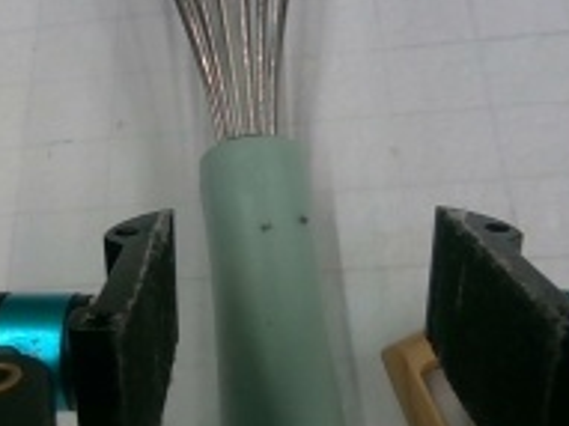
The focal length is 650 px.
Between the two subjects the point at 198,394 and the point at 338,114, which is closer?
the point at 198,394

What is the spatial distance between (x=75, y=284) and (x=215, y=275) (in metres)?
0.045

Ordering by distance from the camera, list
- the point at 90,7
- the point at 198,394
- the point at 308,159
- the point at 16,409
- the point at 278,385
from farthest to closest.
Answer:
the point at 90,7 → the point at 308,159 → the point at 198,394 → the point at 278,385 → the point at 16,409

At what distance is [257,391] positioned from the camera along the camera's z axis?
11.2cm

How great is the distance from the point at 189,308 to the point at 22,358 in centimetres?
7.7

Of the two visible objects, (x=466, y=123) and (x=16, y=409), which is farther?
(x=466, y=123)

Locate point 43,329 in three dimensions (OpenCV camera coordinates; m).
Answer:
(-0.029, 0.014, 0.074)

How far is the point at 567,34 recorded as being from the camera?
0.550 feet

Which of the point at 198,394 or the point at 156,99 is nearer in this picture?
the point at 198,394

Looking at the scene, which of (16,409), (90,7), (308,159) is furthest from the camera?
(90,7)

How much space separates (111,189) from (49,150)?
0.022 m

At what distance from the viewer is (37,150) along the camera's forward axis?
0.166m

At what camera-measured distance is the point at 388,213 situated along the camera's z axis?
0.151 meters

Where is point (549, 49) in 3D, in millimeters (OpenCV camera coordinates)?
(65, -40, 166)

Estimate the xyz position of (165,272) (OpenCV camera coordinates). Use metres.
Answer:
(-0.018, 0.009, 0.096)

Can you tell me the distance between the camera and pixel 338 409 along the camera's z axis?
11.5cm

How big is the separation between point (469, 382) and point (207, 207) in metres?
0.061

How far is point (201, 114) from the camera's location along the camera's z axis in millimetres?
166

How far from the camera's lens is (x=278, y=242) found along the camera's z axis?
12.0cm

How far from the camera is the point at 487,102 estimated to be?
161mm

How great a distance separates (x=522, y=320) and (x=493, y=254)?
10 mm

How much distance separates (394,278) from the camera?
0.473ft

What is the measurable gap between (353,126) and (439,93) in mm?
23
